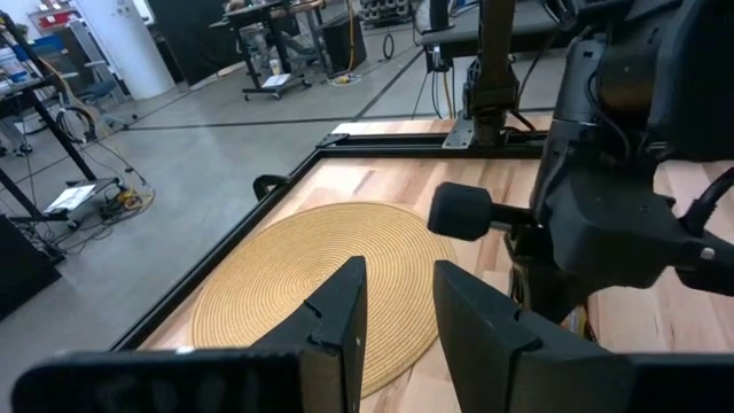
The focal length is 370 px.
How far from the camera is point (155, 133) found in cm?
436.7

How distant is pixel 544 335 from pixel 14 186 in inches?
147.91

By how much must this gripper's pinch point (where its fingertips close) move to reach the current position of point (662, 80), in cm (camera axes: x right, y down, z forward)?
(10.4, -7.0, 3.4)

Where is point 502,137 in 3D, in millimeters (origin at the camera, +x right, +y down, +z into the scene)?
(242, -133, 676)

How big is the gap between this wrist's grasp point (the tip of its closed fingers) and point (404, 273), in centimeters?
39.0

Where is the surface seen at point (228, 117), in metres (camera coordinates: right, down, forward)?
(-1.610, -1.051, 4.215)

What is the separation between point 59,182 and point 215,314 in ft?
12.907

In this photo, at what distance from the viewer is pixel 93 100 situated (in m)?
4.997

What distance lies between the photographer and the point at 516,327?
0.219 ft

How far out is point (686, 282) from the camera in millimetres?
217

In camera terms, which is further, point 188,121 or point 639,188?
point 188,121

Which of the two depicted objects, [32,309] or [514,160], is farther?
[32,309]

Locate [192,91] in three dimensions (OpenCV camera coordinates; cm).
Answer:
(-270.5, -180.2, 560.6)

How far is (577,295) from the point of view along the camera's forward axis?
0.808 feet

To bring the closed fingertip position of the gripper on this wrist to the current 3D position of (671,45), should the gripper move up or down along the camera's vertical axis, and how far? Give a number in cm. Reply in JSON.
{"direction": "up", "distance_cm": 8.1}

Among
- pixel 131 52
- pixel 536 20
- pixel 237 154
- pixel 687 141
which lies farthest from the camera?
pixel 131 52

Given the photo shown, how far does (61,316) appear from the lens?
2000 millimetres

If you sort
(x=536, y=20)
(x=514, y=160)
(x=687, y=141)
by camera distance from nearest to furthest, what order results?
(x=687, y=141), (x=514, y=160), (x=536, y=20)

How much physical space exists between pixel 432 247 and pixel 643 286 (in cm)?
34.4

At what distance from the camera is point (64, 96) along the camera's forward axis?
2813 millimetres

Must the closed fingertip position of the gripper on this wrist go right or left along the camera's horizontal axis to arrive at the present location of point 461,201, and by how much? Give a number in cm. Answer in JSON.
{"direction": "right", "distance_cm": 5.0}

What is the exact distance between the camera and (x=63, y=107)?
2833mm

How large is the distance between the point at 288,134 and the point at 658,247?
11.225ft

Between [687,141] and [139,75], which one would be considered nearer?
[687,141]

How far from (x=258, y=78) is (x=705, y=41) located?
16.226 ft

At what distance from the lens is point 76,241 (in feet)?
8.729

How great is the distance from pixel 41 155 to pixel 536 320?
5583mm
